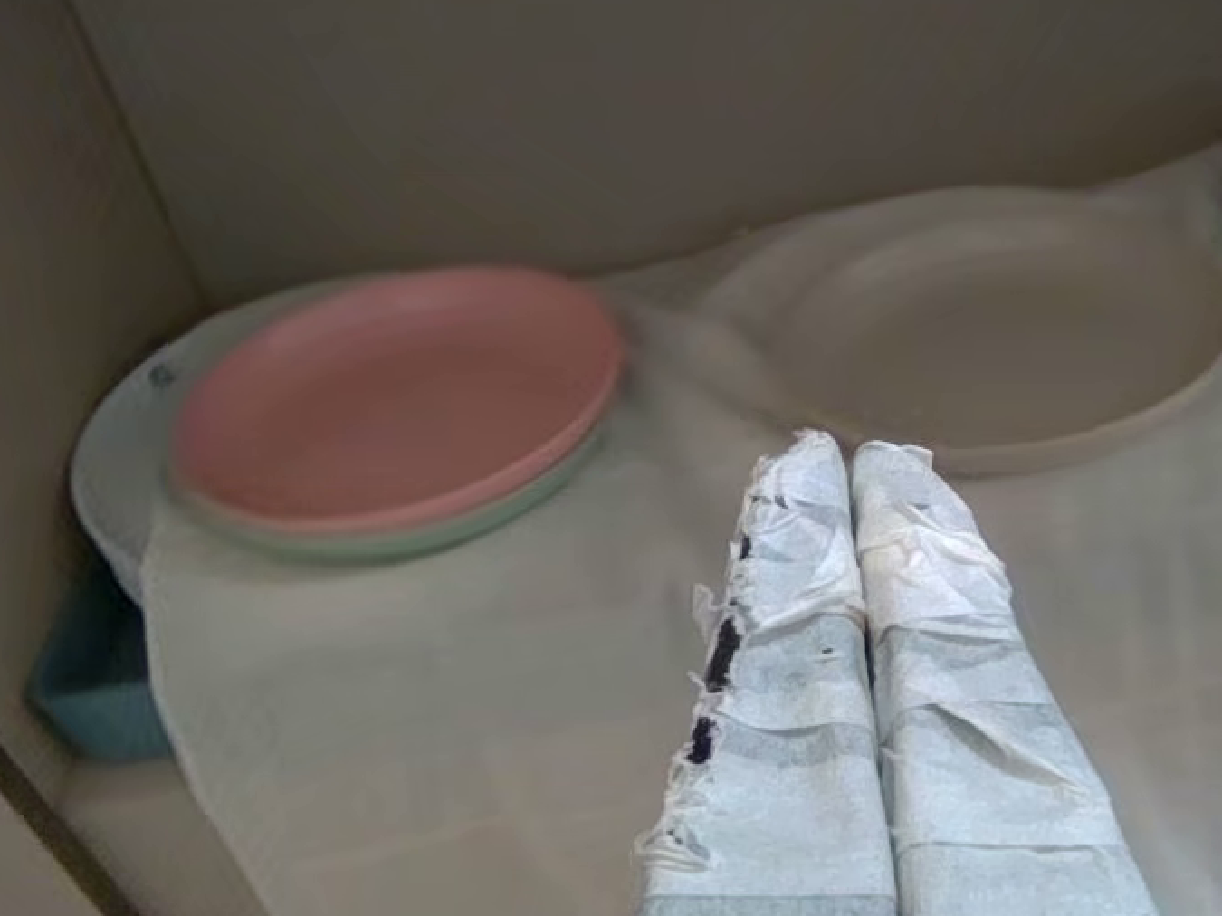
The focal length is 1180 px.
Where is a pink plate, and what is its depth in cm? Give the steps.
Location: (397, 406)
Edge pixels: (175, 444), (620, 363)
Size in pixels = sqrt((620 - 175)^2 + (444 - 363)^2) = 452 px
Real size ≈ 19.3 cm
Depth = focal length * real size / size in pixels = 1180 * 19.3 / 452 = 50.4 cm
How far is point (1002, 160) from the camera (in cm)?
71.8
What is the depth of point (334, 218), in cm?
70.1
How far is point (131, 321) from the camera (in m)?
0.622
